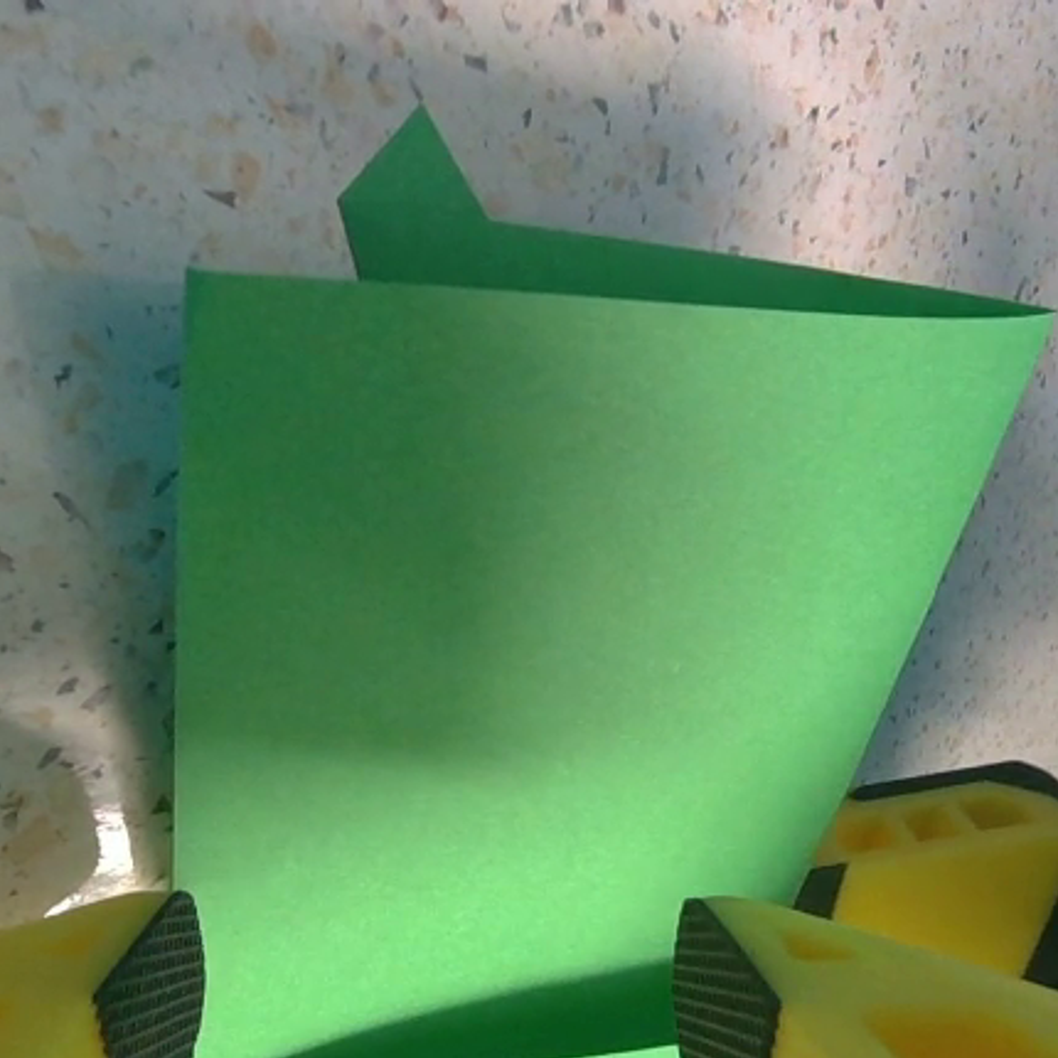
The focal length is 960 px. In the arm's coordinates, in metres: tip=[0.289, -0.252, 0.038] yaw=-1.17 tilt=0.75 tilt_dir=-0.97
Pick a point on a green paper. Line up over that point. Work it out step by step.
Green paper: pixel (574, 527)
Where the gripper would land: (325, 857)
Offset right in the picture ~ 0.023 m
Offset up in the picture ~ 0.036 m
Picture right, in the arm's axes = (cos(yaw), sin(yaw)) = (cos(-1.17), sin(-1.17)) = (0.390, -0.921)
Picture up, in the arm's axes = (-sin(yaw), cos(yaw)) = (0.921, 0.390)
Move = offset right * picture right + offset up * picture up = 0.023 * (0.390, -0.921) + 0.036 * (0.921, 0.390) = (0.042, -0.007) m
Goal = tip + move = (0.289, -0.252) + (0.042, -0.007) = (0.331, -0.259) m
Distance to move = sqrt(0.042**2 + (-0.007)**2) = 0.043 m
Lined up to begin with (within 0.02 m)? 0.043 >= 0.02, so no
